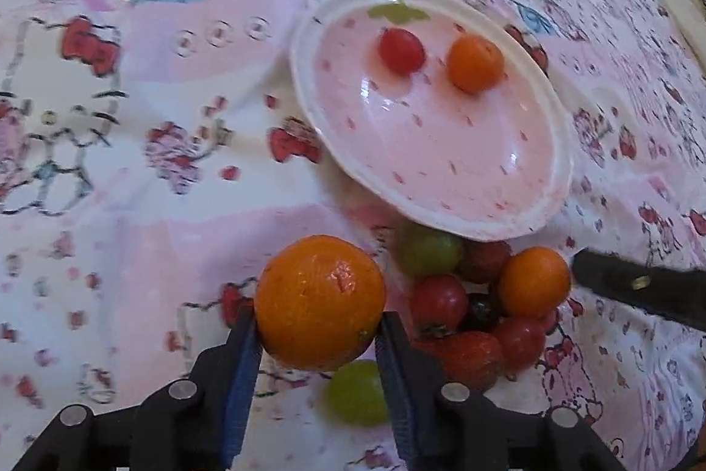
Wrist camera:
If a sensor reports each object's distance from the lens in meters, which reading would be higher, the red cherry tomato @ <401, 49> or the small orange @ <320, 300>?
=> the red cherry tomato
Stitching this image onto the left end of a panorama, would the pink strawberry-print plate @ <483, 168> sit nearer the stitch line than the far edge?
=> yes
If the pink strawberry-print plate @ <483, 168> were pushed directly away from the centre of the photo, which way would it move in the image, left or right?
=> right
